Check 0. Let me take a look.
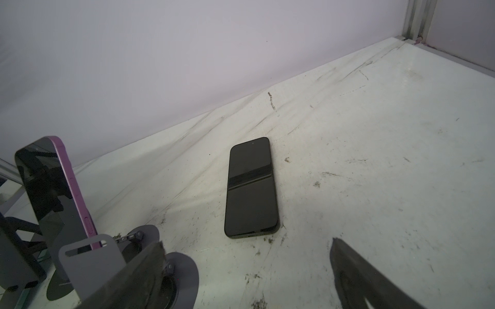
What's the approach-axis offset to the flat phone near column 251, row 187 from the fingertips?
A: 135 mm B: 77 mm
A
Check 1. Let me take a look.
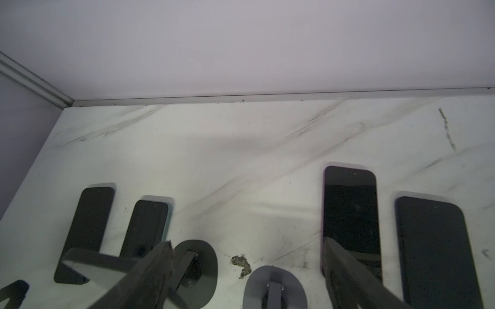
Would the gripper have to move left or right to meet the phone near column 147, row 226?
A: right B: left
B
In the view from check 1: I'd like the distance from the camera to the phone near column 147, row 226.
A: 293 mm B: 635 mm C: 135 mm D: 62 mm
A
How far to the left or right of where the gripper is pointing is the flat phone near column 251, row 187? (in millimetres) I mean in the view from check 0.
right by 13 mm
